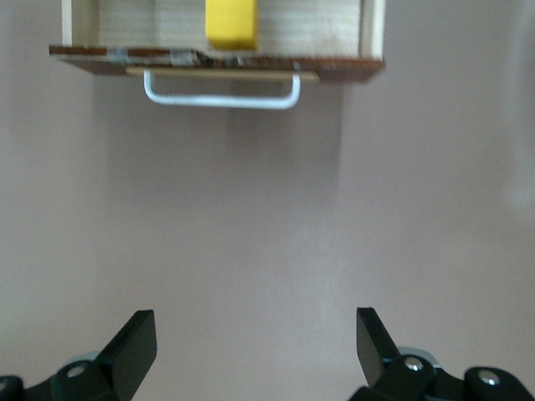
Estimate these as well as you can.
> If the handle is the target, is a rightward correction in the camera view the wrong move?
yes
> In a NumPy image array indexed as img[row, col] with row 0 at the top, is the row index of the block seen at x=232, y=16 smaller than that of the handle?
yes
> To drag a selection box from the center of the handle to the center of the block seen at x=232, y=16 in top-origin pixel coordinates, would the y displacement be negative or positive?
negative
